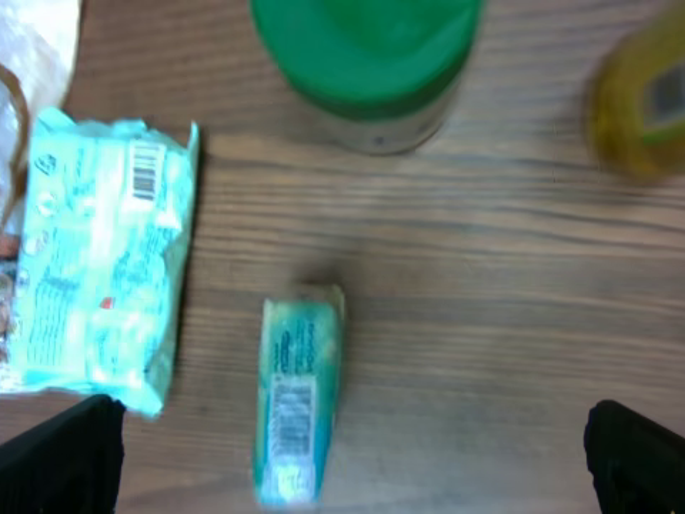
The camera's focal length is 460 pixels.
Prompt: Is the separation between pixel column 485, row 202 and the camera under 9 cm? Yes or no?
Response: no

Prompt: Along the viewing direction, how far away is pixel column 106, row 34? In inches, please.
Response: approximately 8.8 in

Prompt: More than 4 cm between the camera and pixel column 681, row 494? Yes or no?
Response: yes

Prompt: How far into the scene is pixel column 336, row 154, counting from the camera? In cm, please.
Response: approximately 21.2 cm

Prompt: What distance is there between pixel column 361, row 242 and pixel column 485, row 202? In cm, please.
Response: approximately 5.9 cm

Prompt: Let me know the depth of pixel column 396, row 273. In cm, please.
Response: approximately 21.0 cm

